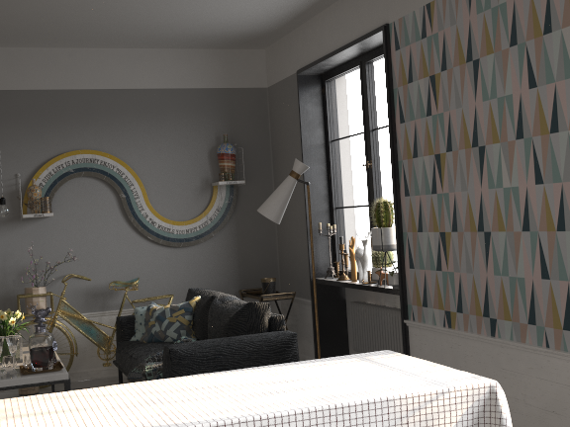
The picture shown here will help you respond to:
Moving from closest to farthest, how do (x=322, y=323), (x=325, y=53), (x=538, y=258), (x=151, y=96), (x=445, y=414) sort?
(x=445, y=414)
(x=538, y=258)
(x=325, y=53)
(x=322, y=323)
(x=151, y=96)

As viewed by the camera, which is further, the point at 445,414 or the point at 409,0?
the point at 409,0

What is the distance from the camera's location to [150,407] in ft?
9.09

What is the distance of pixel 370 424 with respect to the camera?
2.65m

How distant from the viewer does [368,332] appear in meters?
7.05

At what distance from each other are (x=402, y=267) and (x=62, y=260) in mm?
3426

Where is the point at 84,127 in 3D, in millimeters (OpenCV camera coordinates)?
(-1816, -787, 8017)

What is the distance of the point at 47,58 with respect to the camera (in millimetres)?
7922

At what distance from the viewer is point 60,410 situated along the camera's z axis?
283 cm

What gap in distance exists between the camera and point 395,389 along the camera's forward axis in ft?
9.10

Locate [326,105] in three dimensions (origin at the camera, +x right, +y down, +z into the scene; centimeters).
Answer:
(36, -95, 766)

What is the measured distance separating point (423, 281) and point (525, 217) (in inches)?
50.3

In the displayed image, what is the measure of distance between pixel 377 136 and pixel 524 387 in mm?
2731

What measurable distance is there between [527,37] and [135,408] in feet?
9.29

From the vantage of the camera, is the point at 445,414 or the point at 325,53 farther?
the point at 325,53

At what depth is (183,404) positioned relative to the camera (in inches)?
109

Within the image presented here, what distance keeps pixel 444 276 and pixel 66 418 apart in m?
3.20

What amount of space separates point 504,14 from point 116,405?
9.83 feet

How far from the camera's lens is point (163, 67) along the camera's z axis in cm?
826

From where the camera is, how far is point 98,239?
8031 millimetres

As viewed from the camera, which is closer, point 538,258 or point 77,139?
point 538,258

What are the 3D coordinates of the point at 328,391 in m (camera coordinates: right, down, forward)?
(0.14, 0.57, 2.82)

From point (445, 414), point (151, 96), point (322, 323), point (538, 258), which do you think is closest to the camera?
point (445, 414)
